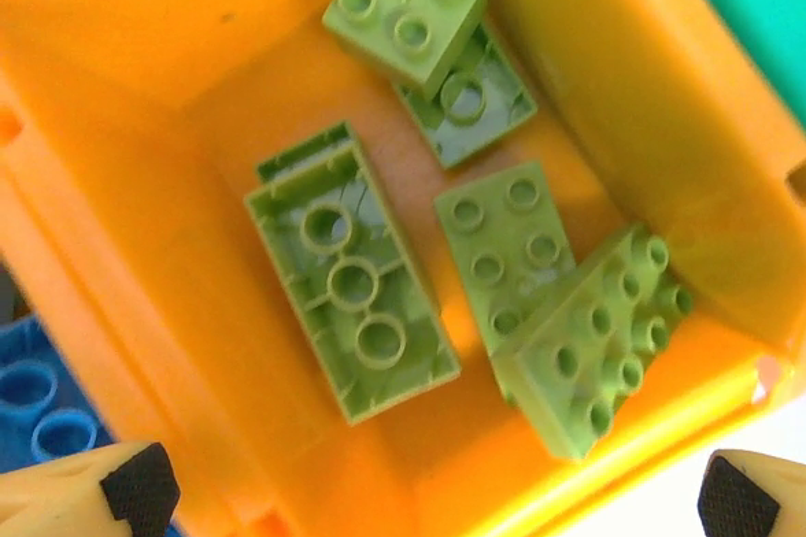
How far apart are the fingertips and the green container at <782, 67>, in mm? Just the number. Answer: 91
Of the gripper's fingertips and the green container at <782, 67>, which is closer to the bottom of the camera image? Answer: the gripper's fingertips
